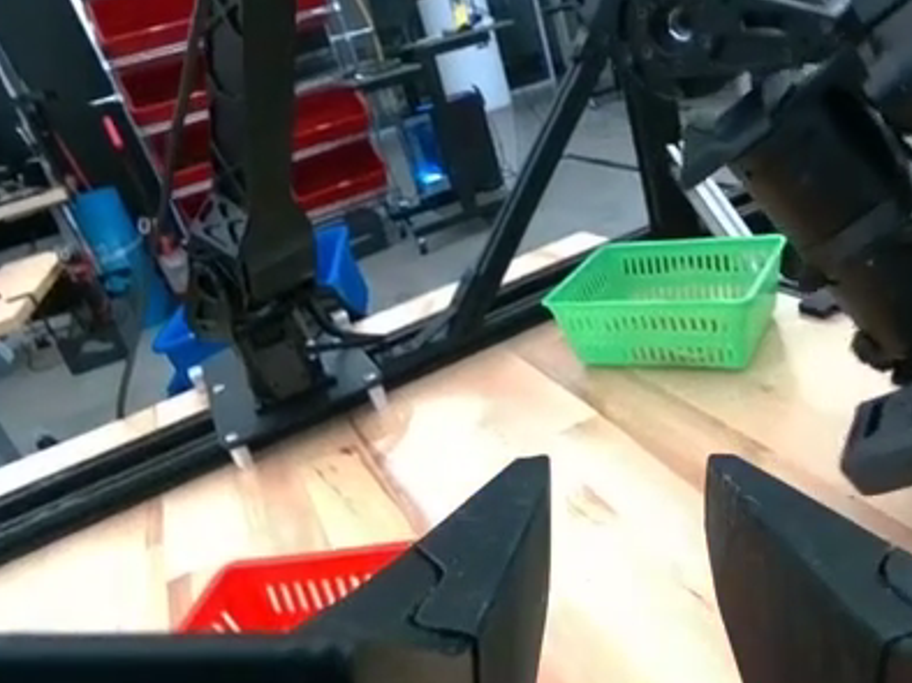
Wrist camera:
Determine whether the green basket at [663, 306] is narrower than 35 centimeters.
Yes.
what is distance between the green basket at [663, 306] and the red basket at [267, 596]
29.1 centimeters.
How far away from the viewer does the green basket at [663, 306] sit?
49.4 centimeters.
